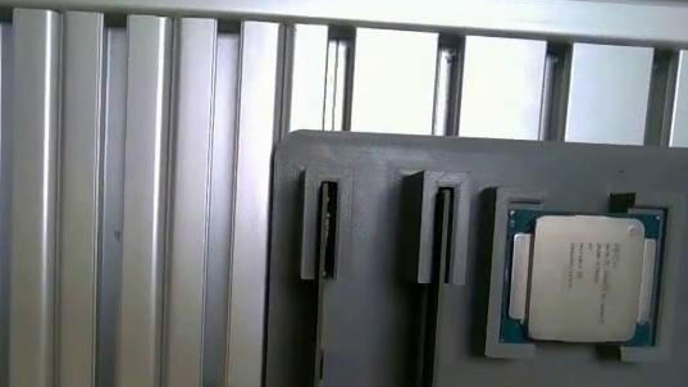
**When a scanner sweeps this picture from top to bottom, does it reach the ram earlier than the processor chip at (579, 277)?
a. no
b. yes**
a

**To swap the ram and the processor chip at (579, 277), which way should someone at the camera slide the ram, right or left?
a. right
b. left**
a

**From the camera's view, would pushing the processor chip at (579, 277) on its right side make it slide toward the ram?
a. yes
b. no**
a

